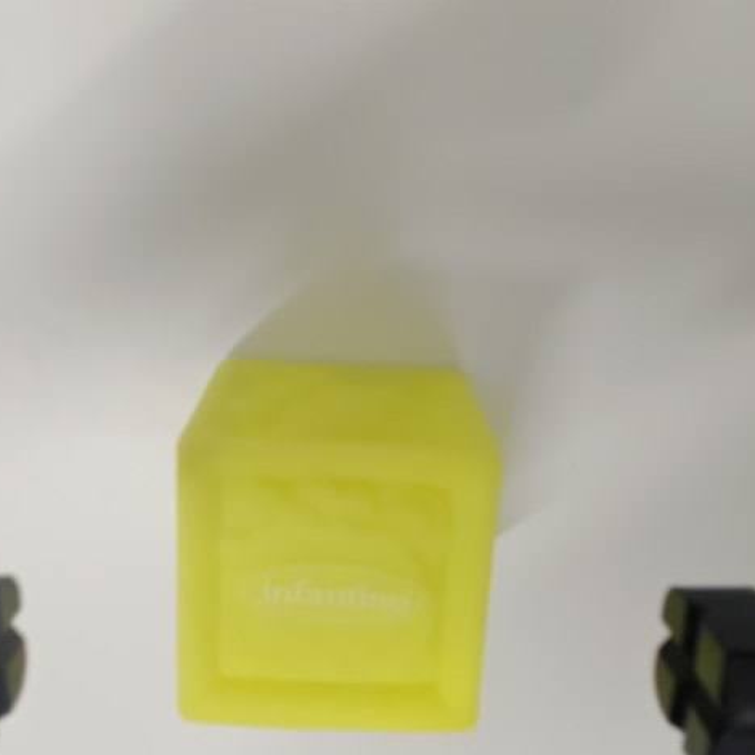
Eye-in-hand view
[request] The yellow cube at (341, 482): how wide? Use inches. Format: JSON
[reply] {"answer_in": 2.1}
